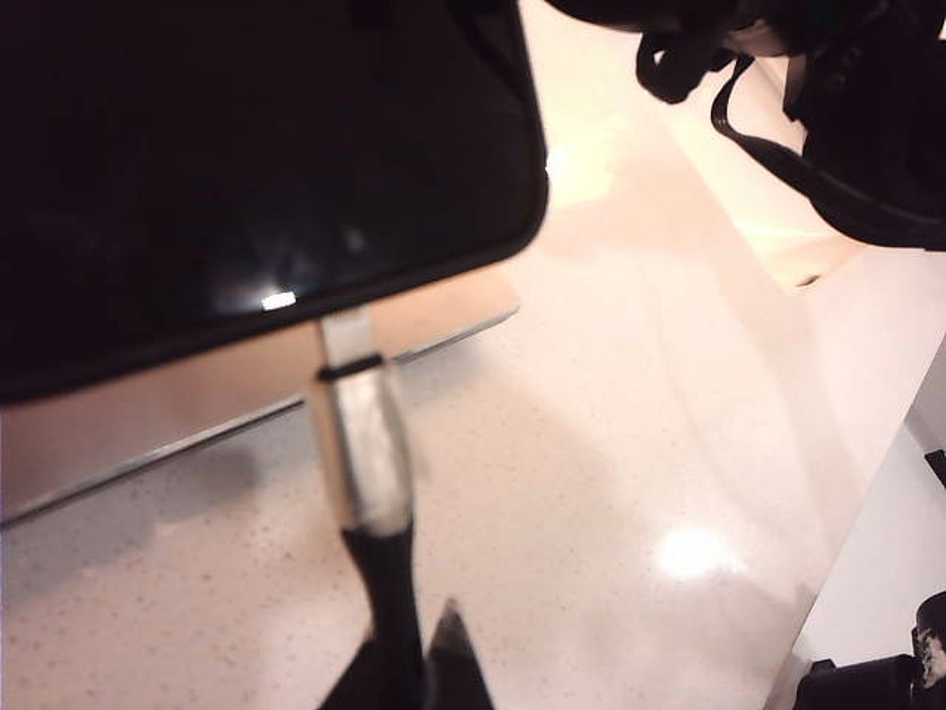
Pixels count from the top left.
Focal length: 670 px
[request] Work out how far left or right the phone at column 228, row 170 is from the claw.
[reply] 13 millimetres left.
[request] What's the range from the camera to the phone at column 228, row 170?
[reply] 58 millimetres.
